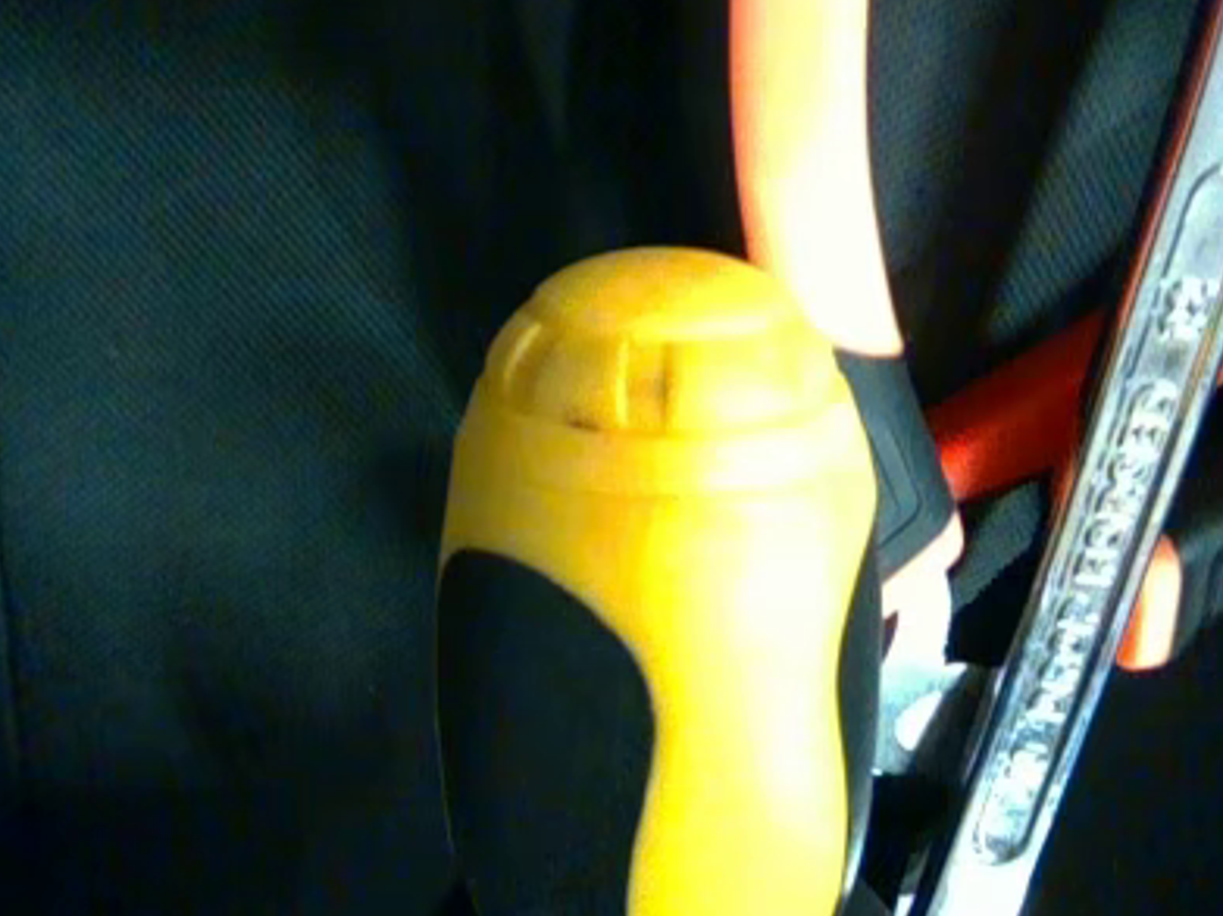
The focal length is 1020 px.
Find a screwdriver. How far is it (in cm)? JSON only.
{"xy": [655, 567], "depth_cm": 5.8}
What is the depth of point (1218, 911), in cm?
13.6
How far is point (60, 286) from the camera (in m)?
0.104
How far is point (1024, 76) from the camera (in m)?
0.093
